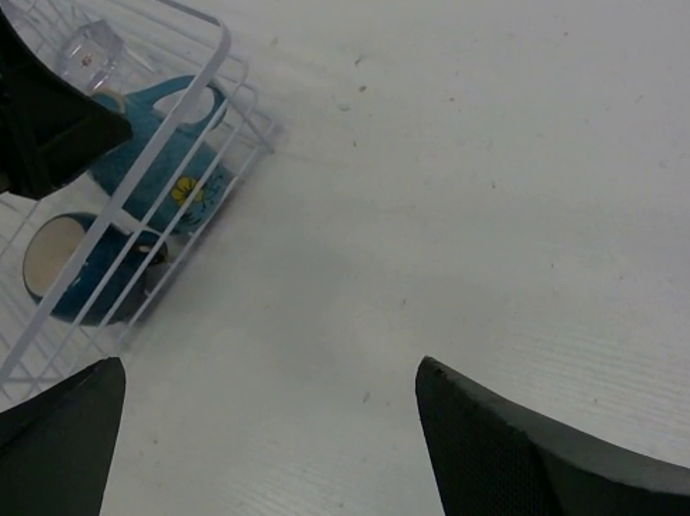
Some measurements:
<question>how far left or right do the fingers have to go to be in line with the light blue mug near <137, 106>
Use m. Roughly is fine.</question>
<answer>Left 0.09 m</answer>
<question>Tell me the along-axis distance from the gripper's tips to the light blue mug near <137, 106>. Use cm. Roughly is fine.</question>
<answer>24 cm</answer>
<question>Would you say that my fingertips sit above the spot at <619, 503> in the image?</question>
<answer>Yes</answer>
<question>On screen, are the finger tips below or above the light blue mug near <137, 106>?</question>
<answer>Below</answer>
